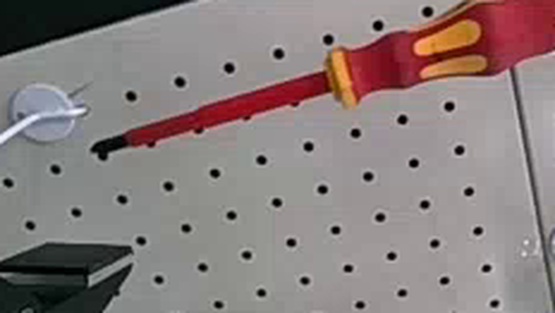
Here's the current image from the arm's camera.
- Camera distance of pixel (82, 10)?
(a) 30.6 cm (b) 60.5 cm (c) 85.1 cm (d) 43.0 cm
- a
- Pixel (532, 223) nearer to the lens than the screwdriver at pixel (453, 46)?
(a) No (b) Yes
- a
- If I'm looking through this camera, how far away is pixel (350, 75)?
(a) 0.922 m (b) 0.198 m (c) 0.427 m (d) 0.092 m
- b
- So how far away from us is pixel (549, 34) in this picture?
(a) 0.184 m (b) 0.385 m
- a
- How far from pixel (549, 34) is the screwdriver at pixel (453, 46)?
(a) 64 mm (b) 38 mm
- b
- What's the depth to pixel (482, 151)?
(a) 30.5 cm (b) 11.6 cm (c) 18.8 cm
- a
